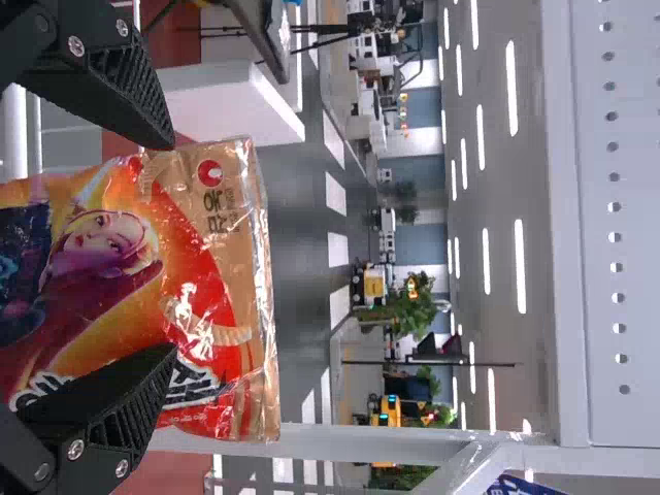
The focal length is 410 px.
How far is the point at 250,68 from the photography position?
1.59 m

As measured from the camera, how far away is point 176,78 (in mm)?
1633

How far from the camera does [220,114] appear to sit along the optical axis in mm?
1908

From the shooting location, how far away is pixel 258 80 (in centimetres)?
166.3

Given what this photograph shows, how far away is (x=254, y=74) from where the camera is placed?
1.61 meters

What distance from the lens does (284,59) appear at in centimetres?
147.2

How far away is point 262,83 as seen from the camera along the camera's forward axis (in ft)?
5.59

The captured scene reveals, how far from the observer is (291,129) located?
2189 millimetres
